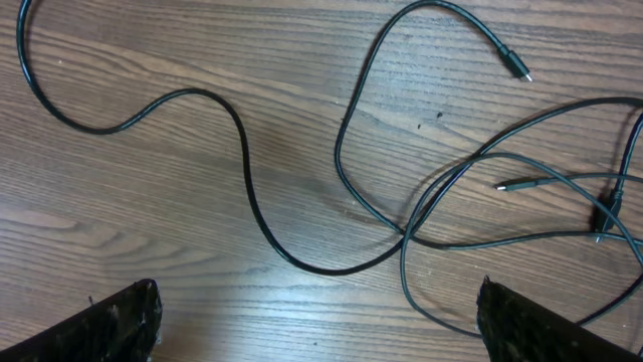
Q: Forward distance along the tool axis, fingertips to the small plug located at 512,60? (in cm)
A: 20.1
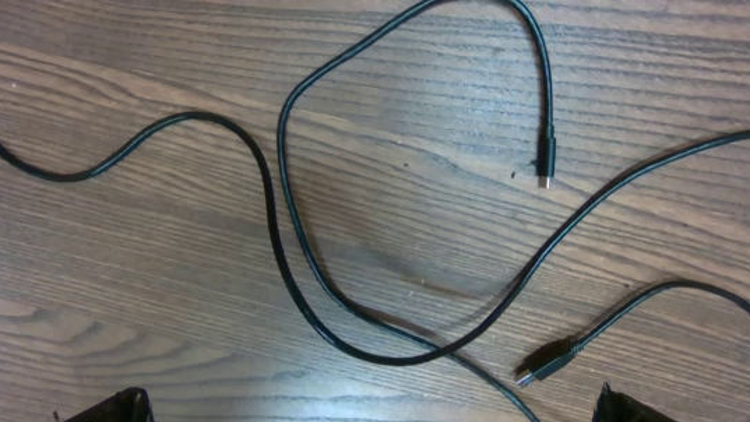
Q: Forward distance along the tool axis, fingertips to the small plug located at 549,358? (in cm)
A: 16.3
